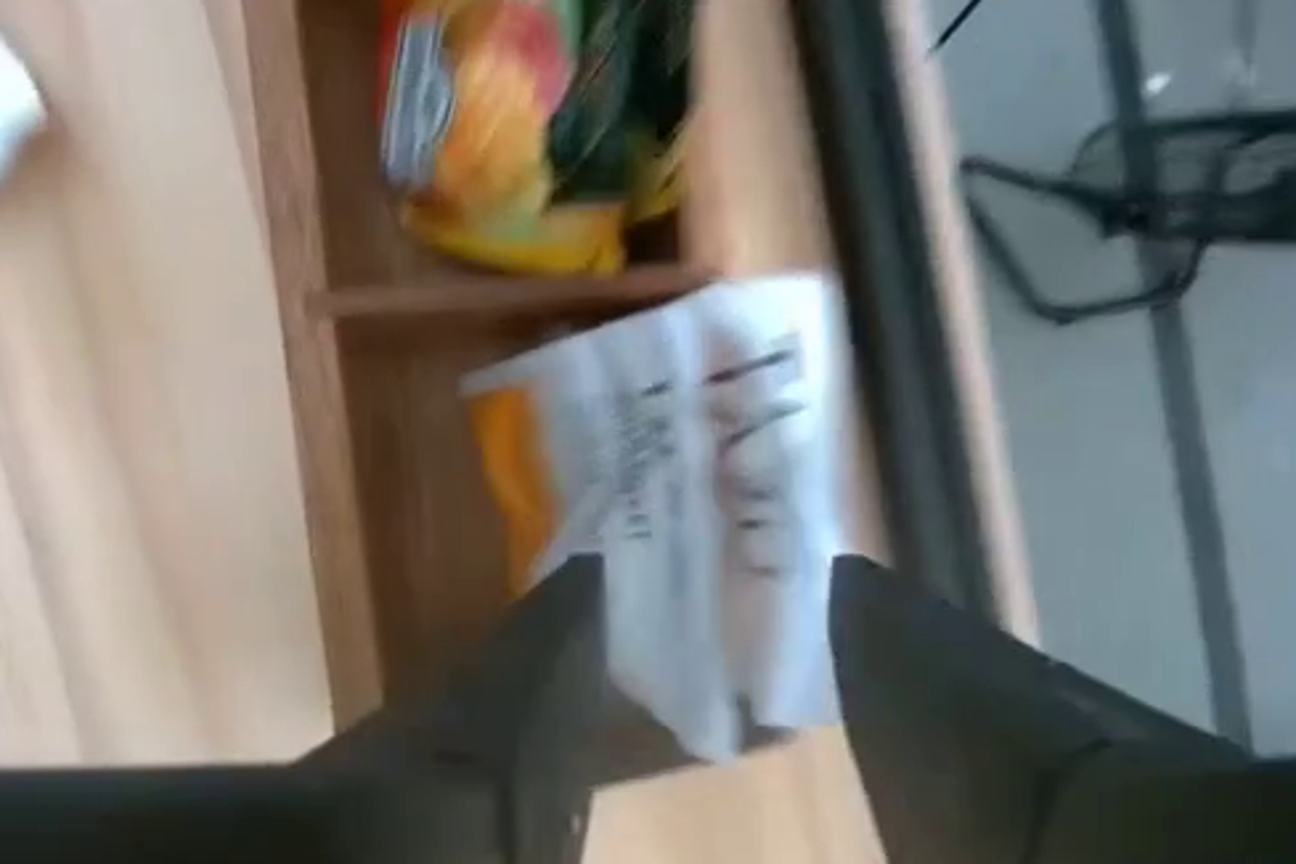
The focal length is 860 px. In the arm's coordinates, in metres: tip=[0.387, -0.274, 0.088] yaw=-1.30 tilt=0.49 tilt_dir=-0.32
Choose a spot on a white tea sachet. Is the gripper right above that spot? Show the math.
White tea sachet: at (693, 467)
Going straight down, the gripper lands at: (675, 573)
Gap right in the image ≈ 0.002 m
Gap up in the image ≈ 0.016 m
Image right, in the arm's axes = (cos(yaw), sin(yaw)) = (cos(-1.30), sin(-1.30)) = (0.267, -0.964)
Image up, in the arm's axes = (-sin(yaw), cos(yaw)) = (0.964, 0.267)
Move = gap right × image right + gap up × image up = 0.002 × (0.267, -0.964) + 0.016 × (0.964, 0.267) = (0.016, 0.002) m
Target = tip + move = (0.387, -0.274) + (0.016, 0.002) = (0.403, -0.272) m
Distance to move = √(0.016² + 0.002²) = 0.016 m
Lined up (within 0.02 m)? 0.016 < 0.02, so yes
